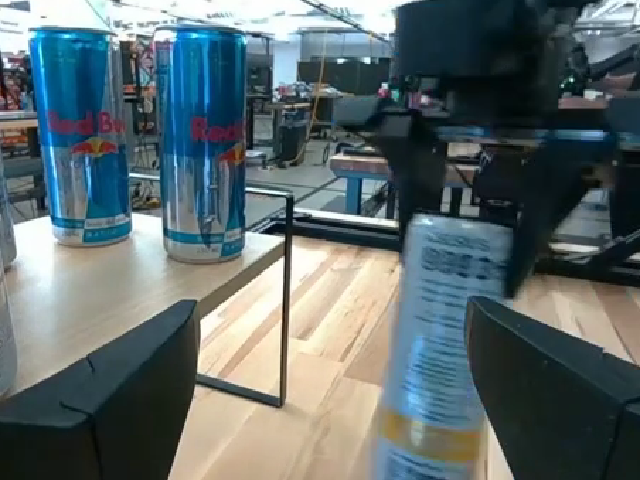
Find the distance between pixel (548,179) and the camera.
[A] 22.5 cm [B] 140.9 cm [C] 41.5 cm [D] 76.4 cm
A
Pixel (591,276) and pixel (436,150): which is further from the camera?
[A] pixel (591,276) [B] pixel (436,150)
A
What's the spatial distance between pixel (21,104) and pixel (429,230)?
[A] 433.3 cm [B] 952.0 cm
A
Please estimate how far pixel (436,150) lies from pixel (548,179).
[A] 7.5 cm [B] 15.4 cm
A
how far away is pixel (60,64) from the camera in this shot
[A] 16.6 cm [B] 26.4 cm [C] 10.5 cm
B
